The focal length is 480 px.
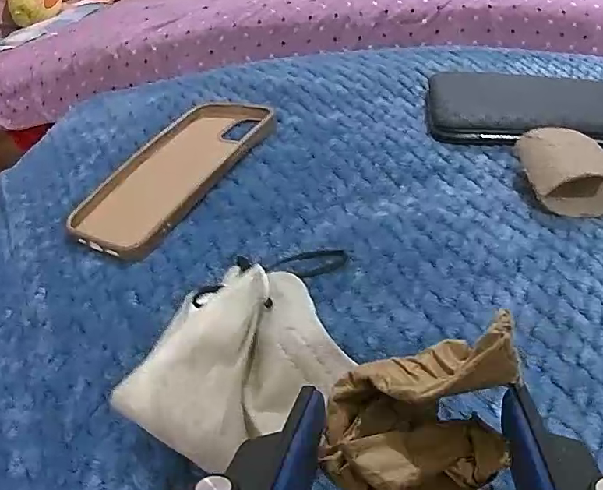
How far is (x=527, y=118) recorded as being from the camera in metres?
0.272

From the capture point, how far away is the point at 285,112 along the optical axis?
336 millimetres

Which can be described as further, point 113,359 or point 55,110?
point 55,110

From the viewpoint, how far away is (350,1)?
865 mm

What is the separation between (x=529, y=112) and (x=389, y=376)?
24.2 cm

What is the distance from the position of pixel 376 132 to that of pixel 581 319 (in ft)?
0.590

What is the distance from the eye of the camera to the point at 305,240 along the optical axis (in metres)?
0.234

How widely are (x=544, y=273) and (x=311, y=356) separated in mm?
109

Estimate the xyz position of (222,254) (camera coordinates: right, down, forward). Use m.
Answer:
(-0.039, 0.004, 0.235)

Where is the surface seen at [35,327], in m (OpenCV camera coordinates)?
(-0.137, 0.038, 0.215)

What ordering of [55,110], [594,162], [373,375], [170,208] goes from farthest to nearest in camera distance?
[55,110]
[170,208]
[594,162]
[373,375]

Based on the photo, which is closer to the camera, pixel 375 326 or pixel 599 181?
pixel 375 326

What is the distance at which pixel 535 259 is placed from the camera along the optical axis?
0.654ft

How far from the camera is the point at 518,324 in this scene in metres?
0.174

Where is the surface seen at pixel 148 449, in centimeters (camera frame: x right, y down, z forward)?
(-5.9, 7.1, 15.8)

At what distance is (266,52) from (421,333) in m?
0.845

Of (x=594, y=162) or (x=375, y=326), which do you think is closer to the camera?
(x=375, y=326)

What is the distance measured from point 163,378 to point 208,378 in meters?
0.015

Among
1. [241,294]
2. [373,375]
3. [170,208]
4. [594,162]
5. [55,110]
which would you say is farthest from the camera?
[55,110]

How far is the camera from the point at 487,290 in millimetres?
191

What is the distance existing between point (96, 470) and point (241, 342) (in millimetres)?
75

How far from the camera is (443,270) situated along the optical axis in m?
0.204

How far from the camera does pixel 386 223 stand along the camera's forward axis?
0.235 meters
